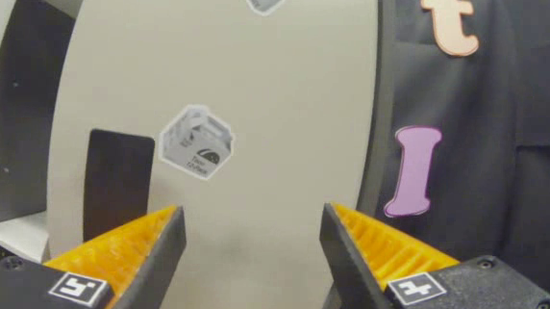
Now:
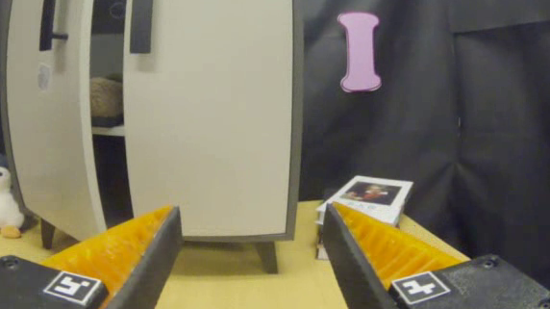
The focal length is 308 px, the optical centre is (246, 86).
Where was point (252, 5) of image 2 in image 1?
[291, 202]
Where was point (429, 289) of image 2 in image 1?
on the gripper
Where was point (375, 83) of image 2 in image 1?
[422, 207]
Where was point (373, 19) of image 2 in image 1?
[435, 135]
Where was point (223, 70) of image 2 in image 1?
[227, 287]
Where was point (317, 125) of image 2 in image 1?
hidden
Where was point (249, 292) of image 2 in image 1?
out of view
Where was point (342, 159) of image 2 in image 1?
hidden
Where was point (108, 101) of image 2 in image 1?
hidden
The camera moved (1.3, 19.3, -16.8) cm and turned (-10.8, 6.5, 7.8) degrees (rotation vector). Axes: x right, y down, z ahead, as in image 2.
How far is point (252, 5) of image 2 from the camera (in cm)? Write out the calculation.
Match in image 1: (291, 202)
Lens distortion: too large to triangulate
Estimated depth ~ 43.1 cm
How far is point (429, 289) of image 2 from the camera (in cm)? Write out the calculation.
Match in image 1: it moves with the camera, so can't triangulate
Estimated depth ~ 5.8 cm
